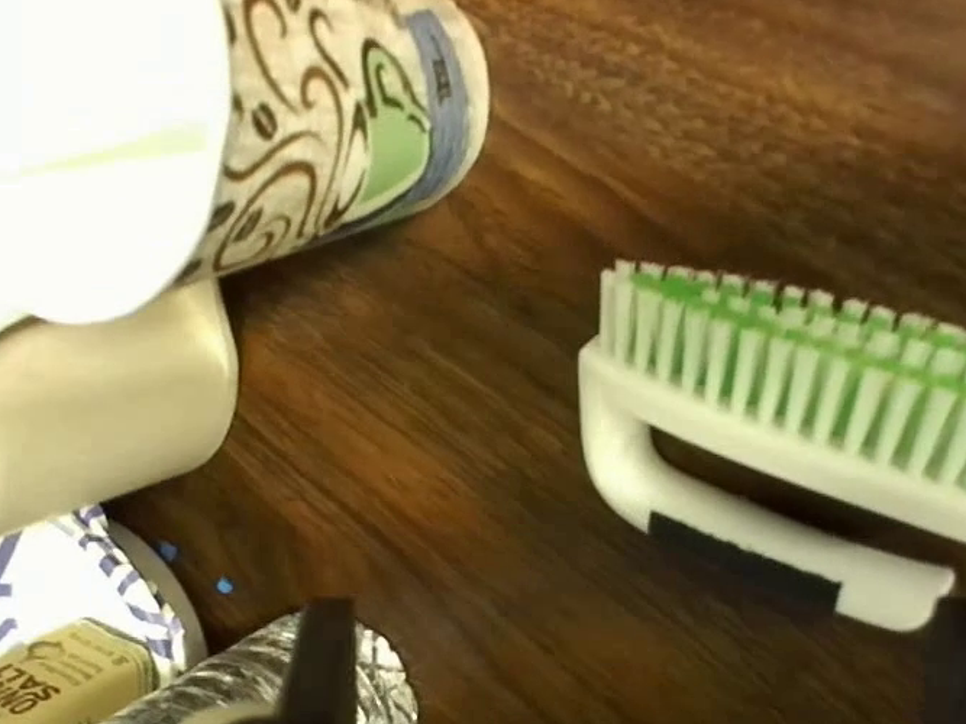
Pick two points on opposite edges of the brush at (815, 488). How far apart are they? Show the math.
True size ≈ 6.6 cm
Endpoints: (790, 593), (860, 301)
Size in the image = sqrt((860 - 790)^2 + (593 - 301)^2) = 300 px
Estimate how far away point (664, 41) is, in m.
0.249
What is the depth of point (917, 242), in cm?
23.2
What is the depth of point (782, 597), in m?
0.270
